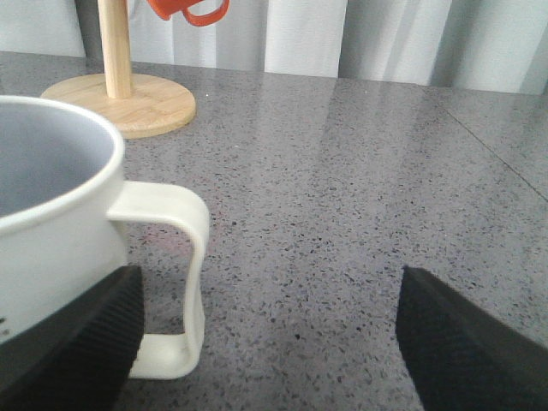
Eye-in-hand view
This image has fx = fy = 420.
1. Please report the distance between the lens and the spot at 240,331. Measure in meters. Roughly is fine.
About 0.19 meters
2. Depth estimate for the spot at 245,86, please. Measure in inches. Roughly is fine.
About 18 inches
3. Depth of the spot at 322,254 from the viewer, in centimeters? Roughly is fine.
About 24 centimeters
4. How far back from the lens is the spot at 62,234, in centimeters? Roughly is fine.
About 10 centimeters
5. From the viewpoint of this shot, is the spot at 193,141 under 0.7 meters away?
Yes
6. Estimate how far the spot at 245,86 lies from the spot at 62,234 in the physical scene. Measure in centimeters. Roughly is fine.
About 39 centimeters
